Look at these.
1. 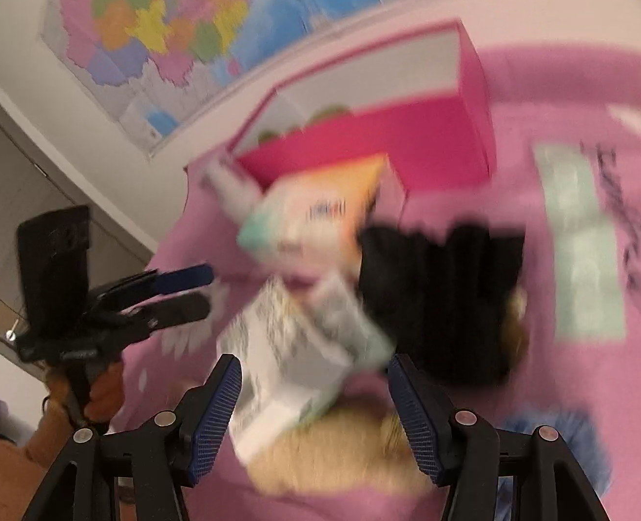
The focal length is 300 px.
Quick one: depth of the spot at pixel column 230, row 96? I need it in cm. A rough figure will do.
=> 49
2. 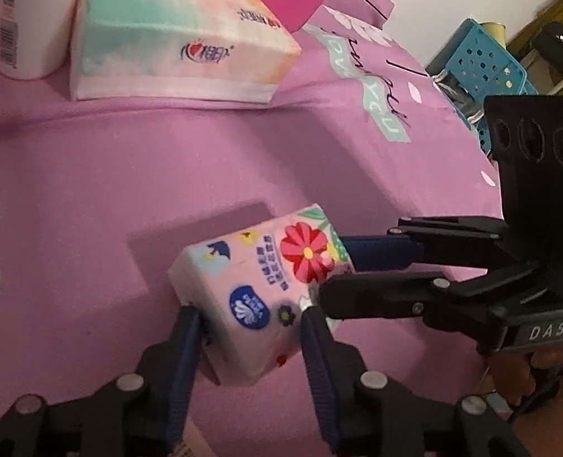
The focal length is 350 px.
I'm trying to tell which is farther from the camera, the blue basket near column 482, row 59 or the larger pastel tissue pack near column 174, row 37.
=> blue basket
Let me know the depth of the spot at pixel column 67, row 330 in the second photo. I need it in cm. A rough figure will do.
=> 10
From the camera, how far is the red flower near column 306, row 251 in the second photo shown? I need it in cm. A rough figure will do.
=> 14
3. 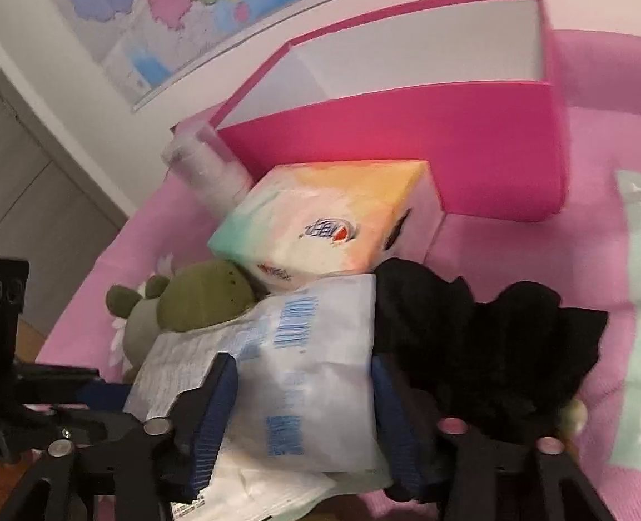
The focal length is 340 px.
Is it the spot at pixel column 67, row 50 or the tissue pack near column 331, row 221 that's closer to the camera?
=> tissue pack near column 331, row 221
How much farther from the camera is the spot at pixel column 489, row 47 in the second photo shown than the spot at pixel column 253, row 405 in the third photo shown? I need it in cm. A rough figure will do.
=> 56
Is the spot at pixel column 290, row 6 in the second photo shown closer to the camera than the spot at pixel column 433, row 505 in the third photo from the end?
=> Nope.
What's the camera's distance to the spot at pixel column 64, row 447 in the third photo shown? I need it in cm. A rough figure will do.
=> 6
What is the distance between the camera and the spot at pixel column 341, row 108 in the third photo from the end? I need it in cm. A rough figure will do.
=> 32
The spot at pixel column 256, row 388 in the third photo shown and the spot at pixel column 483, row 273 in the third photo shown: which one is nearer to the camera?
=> spot at pixel column 256, row 388 in the third photo shown
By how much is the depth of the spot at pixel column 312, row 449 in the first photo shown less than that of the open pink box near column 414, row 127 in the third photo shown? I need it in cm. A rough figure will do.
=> 4
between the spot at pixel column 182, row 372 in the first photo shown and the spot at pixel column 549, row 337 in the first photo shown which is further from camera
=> spot at pixel column 182, row 372 in the first photo shown
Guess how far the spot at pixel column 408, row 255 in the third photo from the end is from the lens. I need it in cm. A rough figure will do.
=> 16
